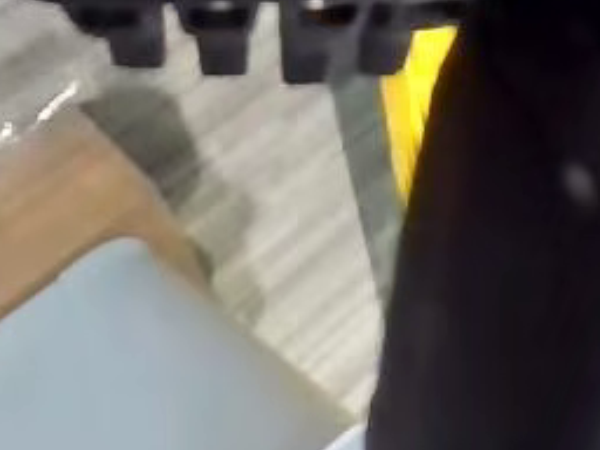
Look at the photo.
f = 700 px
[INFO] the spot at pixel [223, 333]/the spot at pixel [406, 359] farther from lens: the spot at pixel [223, 333]
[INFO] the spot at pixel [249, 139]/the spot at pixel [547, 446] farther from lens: the spot at pixel [249, 139]
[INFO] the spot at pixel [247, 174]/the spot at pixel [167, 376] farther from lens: the spot at pixel [247, 174]
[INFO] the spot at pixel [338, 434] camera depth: 0.40 meters
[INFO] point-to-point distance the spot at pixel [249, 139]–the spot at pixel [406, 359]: 0.96 meters
